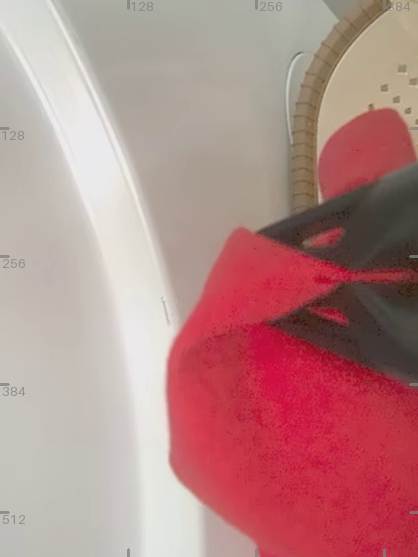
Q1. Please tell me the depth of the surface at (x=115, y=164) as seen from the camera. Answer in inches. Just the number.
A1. 9.0

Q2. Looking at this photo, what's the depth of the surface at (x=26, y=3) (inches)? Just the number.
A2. 8.2

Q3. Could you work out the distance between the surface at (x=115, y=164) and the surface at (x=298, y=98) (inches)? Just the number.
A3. 5.8

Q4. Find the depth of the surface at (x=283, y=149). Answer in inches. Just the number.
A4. 13.7

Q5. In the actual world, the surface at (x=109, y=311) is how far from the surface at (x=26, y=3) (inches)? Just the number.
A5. 4.3

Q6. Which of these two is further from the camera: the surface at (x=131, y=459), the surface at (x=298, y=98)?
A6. surface at (x=298, y=98)

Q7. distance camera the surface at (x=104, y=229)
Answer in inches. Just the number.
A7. 9.2

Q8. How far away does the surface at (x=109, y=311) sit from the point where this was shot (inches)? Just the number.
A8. 9.1

